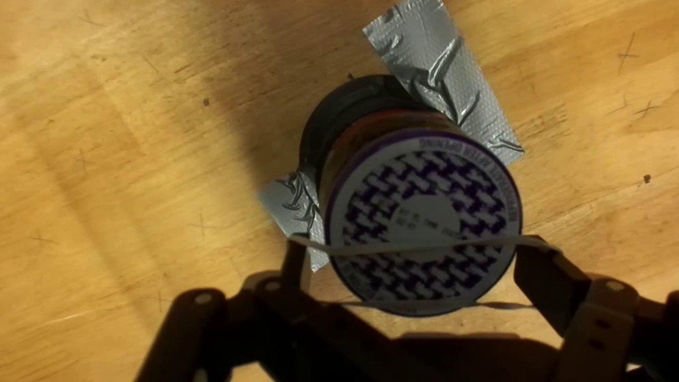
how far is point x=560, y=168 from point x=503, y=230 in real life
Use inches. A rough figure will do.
6 inches
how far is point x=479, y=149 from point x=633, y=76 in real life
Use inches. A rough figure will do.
8 inches
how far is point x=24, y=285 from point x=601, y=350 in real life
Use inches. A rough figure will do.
14 inches
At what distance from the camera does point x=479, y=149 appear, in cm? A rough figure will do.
12 centimeters
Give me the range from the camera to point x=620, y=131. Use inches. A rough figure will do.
10 inches
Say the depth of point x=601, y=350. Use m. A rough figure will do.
0.08 meters
